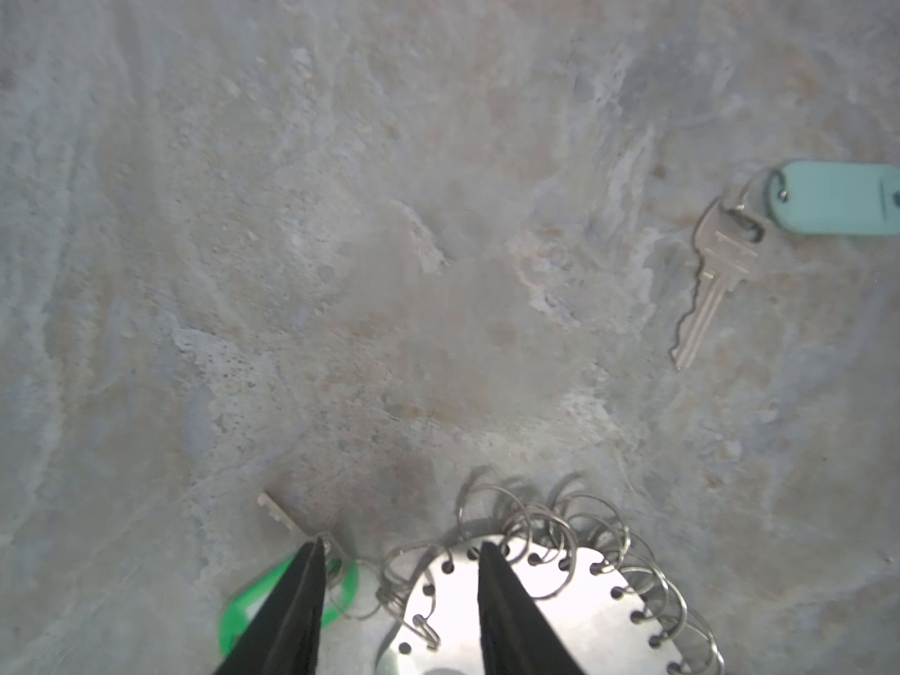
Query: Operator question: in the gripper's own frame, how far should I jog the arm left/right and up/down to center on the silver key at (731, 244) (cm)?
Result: right 10.7 centimetres; up 5.9 centimetres
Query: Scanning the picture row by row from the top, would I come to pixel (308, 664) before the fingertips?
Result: no
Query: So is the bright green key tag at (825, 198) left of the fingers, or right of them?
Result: right
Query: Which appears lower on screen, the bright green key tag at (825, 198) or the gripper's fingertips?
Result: the gripper's fingertips
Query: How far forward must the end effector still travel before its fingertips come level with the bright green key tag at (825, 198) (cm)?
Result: 6.5 centimetres
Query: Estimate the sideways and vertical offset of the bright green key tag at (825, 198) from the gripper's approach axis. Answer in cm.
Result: right 13.6 centimetres; up 7.2 centimetres
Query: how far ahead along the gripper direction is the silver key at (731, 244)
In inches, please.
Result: 2.4 inches
